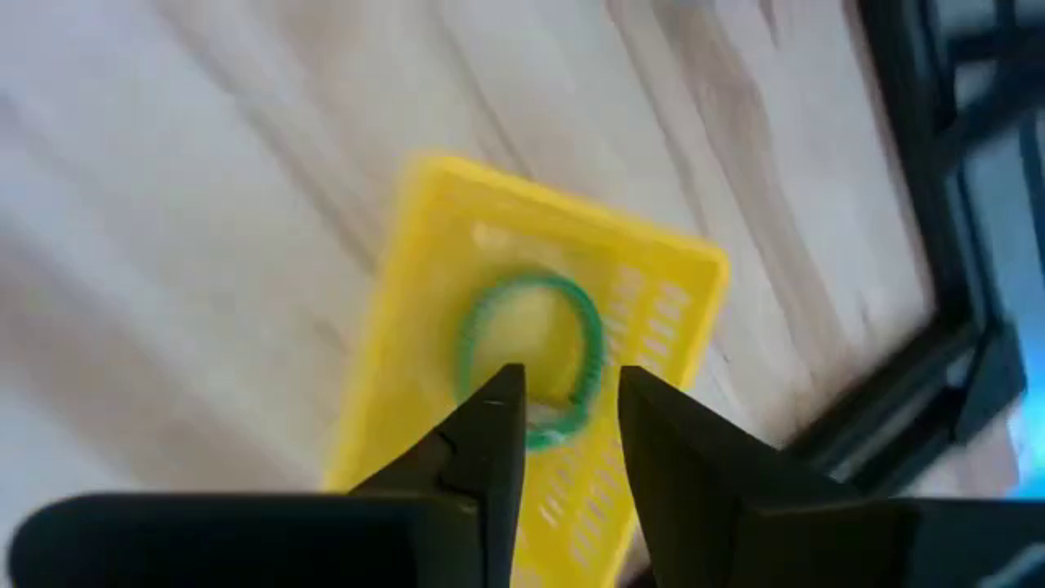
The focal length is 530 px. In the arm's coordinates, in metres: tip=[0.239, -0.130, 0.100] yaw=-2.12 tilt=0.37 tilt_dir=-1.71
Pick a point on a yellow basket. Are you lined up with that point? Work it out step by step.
Yellow basket: at (487, 222)
Where the gripper would land: (458, 288)
Error right in the picture ~ 0.011 m
Error up in the picture ~ 0.026 m
Picture right, in the arm's axes = (cos(yaw), sin(yaw)) = (cos(-2.12), sin(-2.12)) = (-0.522, -0.853)
Picture up, in the arm's axes = (-sin(yaw), cos(yaw)) = (0.853, -0.522)
Move = error right * picture right + error up * picture up = 0.011 * (-0.522, -0.853) + 0.026 * (0.853, -0.522) = (0.016, -0.023) m
Goal = tip + move = (0.239, -0.130) + (0.016, -0.023) = (0.255, -0.153) m
Distance to move = sqrt(0.016**2 + (-0.023)**2) = 0.028 m
Lined up (within 0.02 m)? 0.028 >= 0.02, so no
